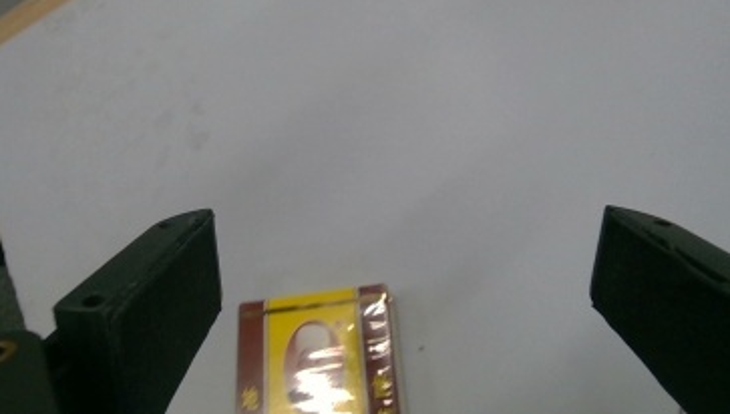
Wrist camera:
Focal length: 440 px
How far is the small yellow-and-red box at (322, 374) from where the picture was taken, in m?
0.154
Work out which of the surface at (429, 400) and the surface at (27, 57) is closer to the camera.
surface at (429, 400)
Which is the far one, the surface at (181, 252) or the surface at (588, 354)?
surface at (588, 354)
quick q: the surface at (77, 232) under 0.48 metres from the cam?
Yes.
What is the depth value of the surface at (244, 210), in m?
0.215
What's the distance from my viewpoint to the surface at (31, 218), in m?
0.239
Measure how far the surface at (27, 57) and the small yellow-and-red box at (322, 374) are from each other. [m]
0.305
